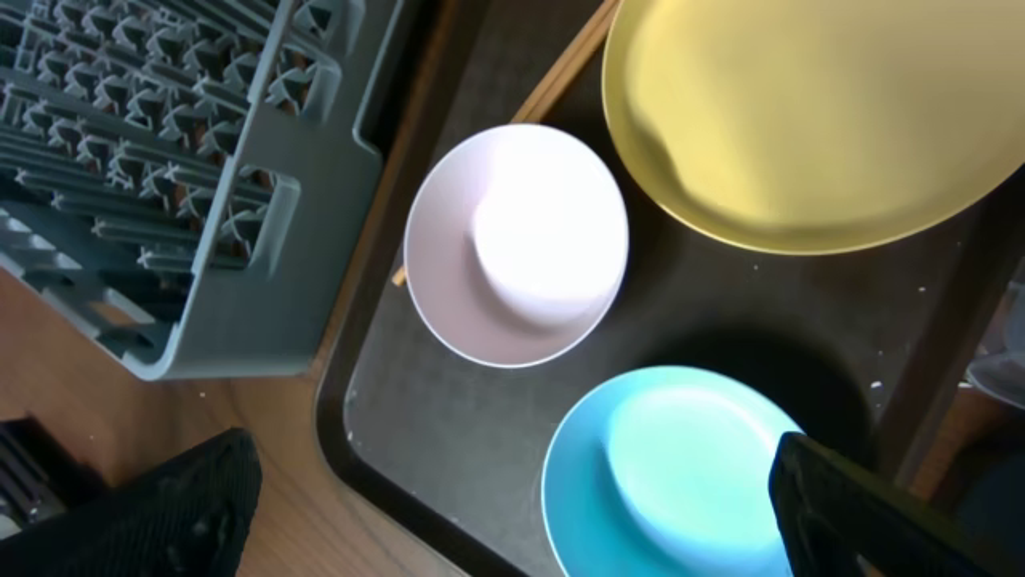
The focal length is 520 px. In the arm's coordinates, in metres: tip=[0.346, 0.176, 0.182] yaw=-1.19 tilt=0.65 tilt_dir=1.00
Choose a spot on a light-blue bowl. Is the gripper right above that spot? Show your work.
Light-blue bowl: pixel (667, 438)
Spot straight below the gripper: (648, 392)
Error right in the image ≈ 0.005 m
Error up in the image ≈ -0.026 m
Image right, in the arm's axes = (cos(yaw), sin(yaw)) = (cos(-1.19), sin(-1.19)) = (0.372, -0.928)
Image up, in the arm's axes = (-sin(yaw), cos(yaw)) = (0.928, 0.372)
Move = error right × image right + error up × image up = 0.005 × (0.372, -0.928) + (-0.026) × (0.928, 0.372) = (-0.022, -0.014) m
New position = tip + move = (0.346, 0.176) + (-0.022, -0.014) = (0.324, 0.162) m
Distance to move = √((-0.022)² + (-0.014)²) = 0.026 m
Lined up (within 0.02 m)? 0.026 ≥ 0.02, so no
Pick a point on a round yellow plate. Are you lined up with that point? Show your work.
Round yellow plate: pixel (817, 117)
Spot straight below the gripper: (648, 392)
Error right in the image ≈ 0.076 m
Error up in the image ≈ 0.129 m
Image right, in the arm's axes = (cos(yaw), sin(yaw)) = (cos(-1.19), sin(-1.19)) = (0.372, -0.928)
Image up, in the arm's axes = (-sin(yaw), cos(yaw)) = (0.928, 0.372)
Move = error right × image right + error up × image up = 0.076 × (0.372, -0.928) + 0.129 × (0.928, 0.372) = (0.148, -0.023) m
New position = tip + move = (0.346, 0.176) + (0.148, -0.023) = (0.494, 0.153) m
Distance to move = √(0.148² + (-0.023)²) = 0.150 m
Lined up (within 0.02 m)? 0.150 ≥ 0.02, so no
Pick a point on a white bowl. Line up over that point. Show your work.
White bowl: pixel (518, 239)
Spot straight below the gripper: (648, 392)
Error right in the image ≈ -0.077 m
Error up in the image ≈ 0.080 m
Image right, in the arm's axes = (cos(yaw), sin(yaw)) = (cos(-1.19), sin(-1.19)) = (0.372, -0.928)
Image up, in the arm's axes = (-sin(yaw), cos(yaw)) = (0.928, 0.372)
Move = error right × image right + error up × image up = -0.077 × (0.372, -0.928) + 0.080 × (0.928, 0.372) = (0.046, 0.101) m
New position = tip + move = (0.346, 0.176) + (0.046, 0.101) = (0.392, 0.277) m
Distance to move = √(0.046² + 0.101²) = 0.111 m
Lined up before moving (within 0.02 m)? 0.111 ≥ 0.02, so no
